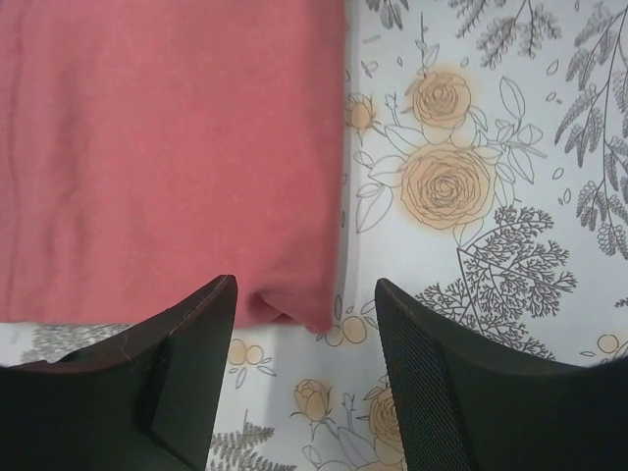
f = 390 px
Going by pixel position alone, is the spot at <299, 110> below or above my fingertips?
above
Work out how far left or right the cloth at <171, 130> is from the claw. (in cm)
6.9 left
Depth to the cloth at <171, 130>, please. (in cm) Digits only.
19.9
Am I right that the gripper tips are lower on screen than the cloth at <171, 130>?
yes
